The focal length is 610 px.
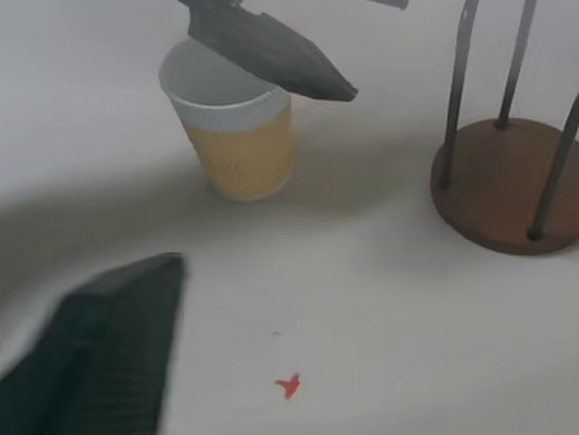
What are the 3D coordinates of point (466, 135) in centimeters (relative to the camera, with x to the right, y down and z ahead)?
(11.3, -5.2, 38.4)

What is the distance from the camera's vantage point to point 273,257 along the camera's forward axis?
1.138ft

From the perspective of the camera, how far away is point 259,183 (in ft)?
1.196

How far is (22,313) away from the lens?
34.8cm

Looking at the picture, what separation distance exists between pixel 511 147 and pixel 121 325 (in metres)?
0.343

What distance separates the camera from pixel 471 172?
0.366 meters

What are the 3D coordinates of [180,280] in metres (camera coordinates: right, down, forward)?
(-0.017, 0.010, 0.098)

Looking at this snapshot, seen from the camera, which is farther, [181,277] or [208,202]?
[208,202]

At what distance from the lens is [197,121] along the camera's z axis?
32.5cm

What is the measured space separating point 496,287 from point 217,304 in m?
0.150

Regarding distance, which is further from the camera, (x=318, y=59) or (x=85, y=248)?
(x=85, y=248)

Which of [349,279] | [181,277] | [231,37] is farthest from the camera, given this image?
[349,279]

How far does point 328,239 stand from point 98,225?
13.9cm

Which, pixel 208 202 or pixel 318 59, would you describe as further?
pixel 208 202

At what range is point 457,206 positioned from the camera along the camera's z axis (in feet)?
1.151

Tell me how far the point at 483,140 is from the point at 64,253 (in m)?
0.264

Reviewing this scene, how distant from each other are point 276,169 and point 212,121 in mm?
55

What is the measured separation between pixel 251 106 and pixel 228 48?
0.185 feet

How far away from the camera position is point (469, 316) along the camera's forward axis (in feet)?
1.026

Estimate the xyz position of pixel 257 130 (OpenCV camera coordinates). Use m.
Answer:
(-0.016, -0.046, 0.329)

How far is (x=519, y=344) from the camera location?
0.988 feet

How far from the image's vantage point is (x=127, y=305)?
3.13 inches

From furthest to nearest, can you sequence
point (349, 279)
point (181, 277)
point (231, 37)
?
point (349, 279)
point (231, 37)
point (181, 277)
